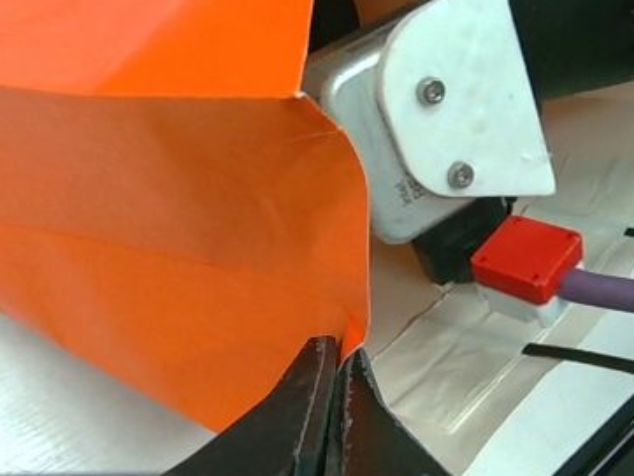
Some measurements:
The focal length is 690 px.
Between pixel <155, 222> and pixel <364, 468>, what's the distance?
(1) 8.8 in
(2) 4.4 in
2

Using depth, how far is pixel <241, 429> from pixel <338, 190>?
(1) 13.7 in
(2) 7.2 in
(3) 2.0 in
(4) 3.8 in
3

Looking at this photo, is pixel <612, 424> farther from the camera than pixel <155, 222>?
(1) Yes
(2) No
1

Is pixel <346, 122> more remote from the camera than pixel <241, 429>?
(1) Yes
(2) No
1

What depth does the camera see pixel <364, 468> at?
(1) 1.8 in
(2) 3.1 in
2

